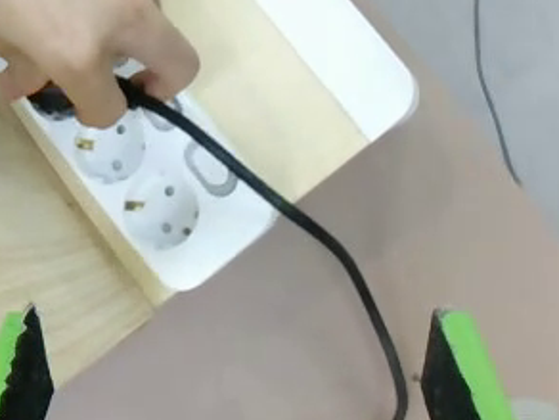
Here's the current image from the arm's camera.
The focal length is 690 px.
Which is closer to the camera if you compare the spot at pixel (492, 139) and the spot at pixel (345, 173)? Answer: spot at pixel (345, 173)
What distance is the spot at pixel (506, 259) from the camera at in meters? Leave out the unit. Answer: 0.418
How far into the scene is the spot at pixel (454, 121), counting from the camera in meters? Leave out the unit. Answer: 0.418
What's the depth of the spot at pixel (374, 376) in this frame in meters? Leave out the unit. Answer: 0.425
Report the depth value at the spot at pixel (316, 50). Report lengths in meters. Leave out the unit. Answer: 0.368
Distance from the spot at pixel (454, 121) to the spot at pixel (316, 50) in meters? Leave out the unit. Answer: 0.106
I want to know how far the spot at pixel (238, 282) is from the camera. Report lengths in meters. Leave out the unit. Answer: 0.427
